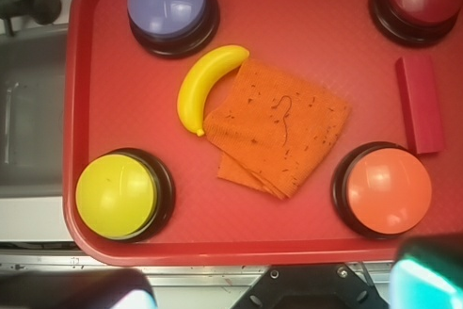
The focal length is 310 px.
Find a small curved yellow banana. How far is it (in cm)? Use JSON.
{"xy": [209, 86], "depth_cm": 27.7}
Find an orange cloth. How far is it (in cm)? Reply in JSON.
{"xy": [279, 129], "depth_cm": 27.4}
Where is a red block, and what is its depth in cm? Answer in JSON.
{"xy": [420, 104], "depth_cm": 28.4}
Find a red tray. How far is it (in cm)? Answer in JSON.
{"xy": [293, 11], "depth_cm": 30.2}
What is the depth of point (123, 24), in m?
0.299
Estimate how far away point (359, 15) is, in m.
0.303
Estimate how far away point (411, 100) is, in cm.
28.3
